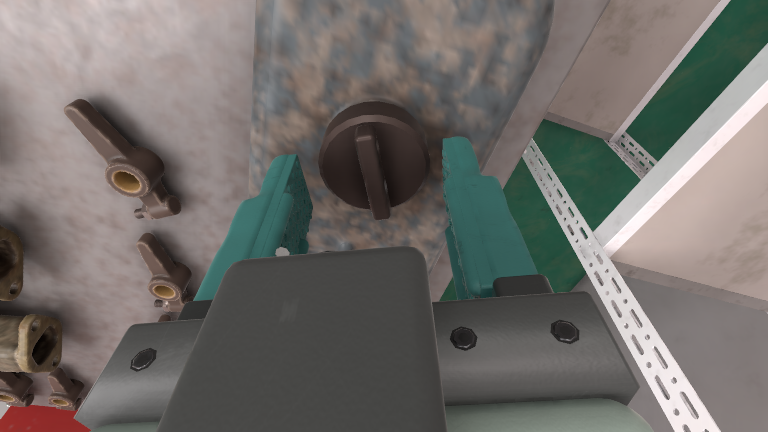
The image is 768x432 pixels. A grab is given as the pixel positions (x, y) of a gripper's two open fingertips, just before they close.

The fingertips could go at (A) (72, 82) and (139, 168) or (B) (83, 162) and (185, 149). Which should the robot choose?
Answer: B

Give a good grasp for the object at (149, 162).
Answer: [[102, 162], [168, 153]]

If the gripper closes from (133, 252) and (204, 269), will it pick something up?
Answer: Yes

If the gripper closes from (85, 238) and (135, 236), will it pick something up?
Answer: No

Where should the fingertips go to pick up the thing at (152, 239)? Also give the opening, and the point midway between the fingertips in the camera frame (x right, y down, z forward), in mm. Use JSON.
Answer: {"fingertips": [[140, 267], [197, 266]], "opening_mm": 50, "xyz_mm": [-189, 45, 329]}

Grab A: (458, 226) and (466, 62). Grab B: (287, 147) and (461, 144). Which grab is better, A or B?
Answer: B

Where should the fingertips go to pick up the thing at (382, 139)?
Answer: [[296, 144], [451, 151]]

